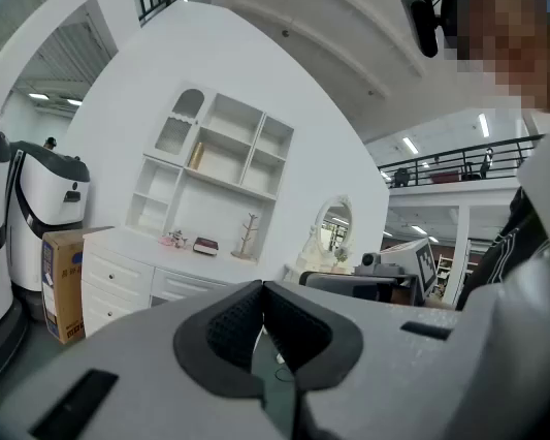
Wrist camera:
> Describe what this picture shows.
A wide-angle view past a dark gripper shows a large indoor space with white shelving and drawers against a white wall, an oval mirror, machines at the left and a railed upper level.
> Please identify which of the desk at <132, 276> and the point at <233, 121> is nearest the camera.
desk at <132, 276>
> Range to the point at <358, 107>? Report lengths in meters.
3.83
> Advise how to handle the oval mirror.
Gently, by its frame, without knocking the glass.
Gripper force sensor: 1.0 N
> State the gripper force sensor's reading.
1.0 N
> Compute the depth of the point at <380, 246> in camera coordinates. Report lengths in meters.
2.19
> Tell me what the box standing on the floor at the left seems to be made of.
It seems to be made of cardboard.
